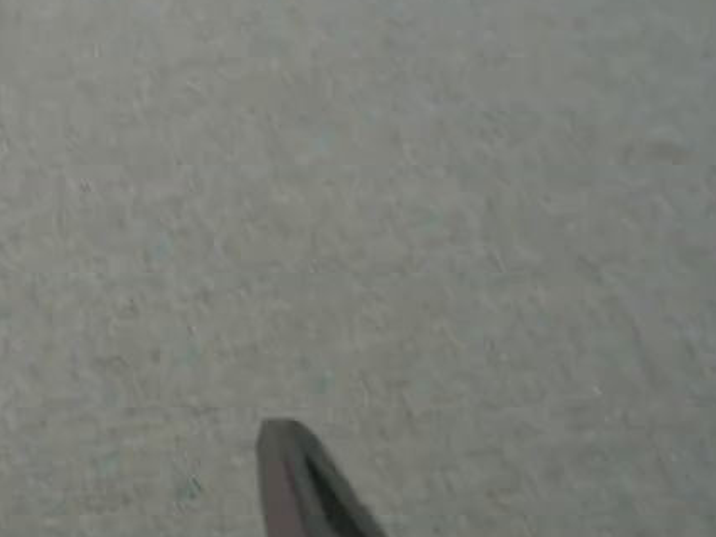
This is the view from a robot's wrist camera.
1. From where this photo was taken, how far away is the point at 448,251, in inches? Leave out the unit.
9.7
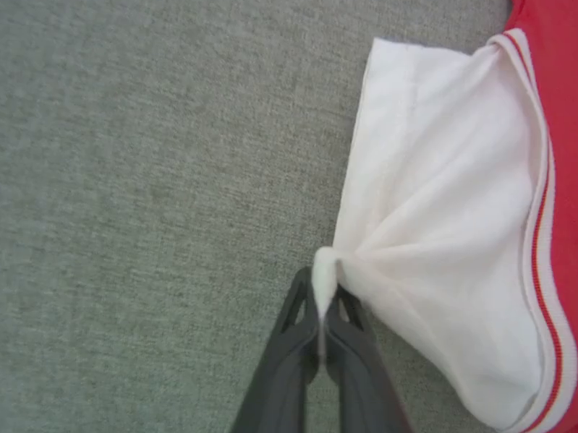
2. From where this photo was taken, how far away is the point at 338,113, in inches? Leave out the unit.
5.0
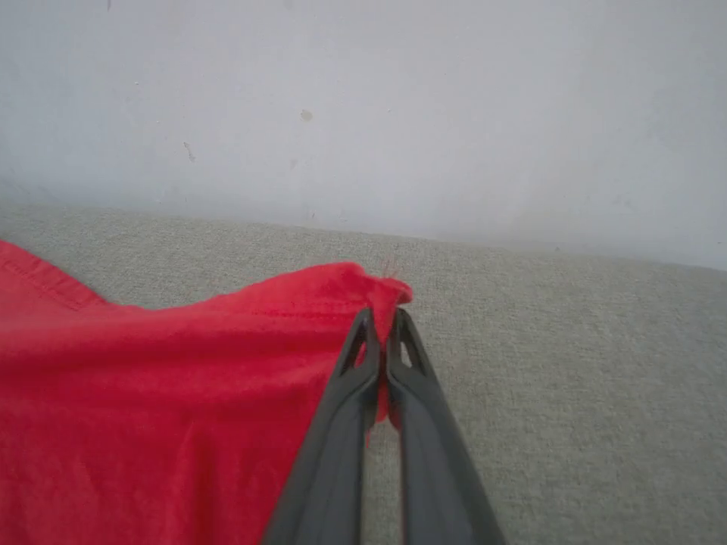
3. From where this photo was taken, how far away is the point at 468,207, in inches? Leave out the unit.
14.9
